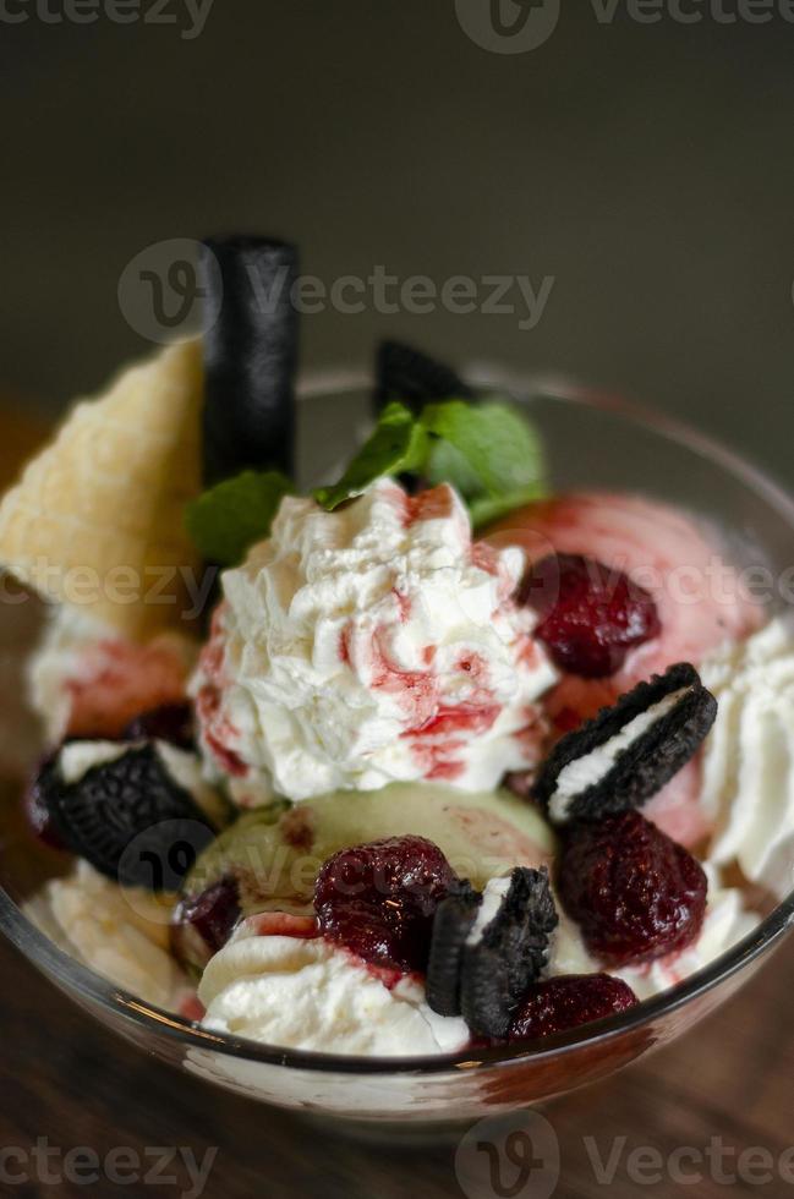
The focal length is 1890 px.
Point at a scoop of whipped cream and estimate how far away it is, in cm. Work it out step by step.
Location: (370, 653)
Edge pixels: (196, 697), (531, 614)
Apparent span = sqrt((531 - 196)^2 + (697 - 614)^2) = 345 px
True span ≈ 5.4 cm
Depth = focal length * true span / apparent span = 1890 * 5.4 / 345 = 29.6 cm
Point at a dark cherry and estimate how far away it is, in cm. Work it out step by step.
Location: (630, 888)
Edge pixels: (573, 828), (685, 946)
Apparent span = sqrt((685 - 573)^2 + (946 - 828)^2) = 163 px
True span ≈ 2.5 cm
Depth = focal length * true span / apparent span = 1890 * 2.5 / 163 = 29.0 cm
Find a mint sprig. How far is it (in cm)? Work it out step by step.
Location: (452, 455)
Edge pixels: (315, 492), (542, 455)
Apparent span = sqrt((542 - 315)^2 + (492 - 455)^2) = 230 px
True span ≈ 4.1 cm
Depth = focal length * true span / apparent span = 1890 * 4.1 / 230 = 33.7 cm
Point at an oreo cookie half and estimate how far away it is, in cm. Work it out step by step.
Location: (628, 748)
Edge pixels: (547, 811), (704, 689)
Apparent span = sqrt((704 - 547)^2 + (811 - 689)^2) = 199 px
True span ≈ 3.0 cm
Depth = focal length * true span / apparent span = 1890 * 3.0 / 199 = 28.5 cm
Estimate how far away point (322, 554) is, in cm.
29.1
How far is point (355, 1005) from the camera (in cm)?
26.2
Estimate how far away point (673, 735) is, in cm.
28.4
